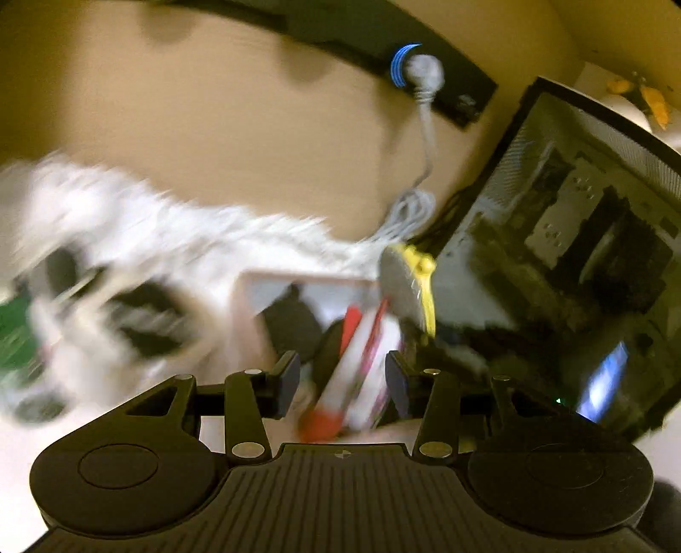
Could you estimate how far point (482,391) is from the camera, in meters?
0.086 m
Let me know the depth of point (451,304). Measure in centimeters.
42.4 cm
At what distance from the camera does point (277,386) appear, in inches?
3.9 in
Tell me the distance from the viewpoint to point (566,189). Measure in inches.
12.7 in
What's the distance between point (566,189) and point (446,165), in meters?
0.175 m
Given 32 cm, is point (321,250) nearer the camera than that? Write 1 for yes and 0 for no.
0
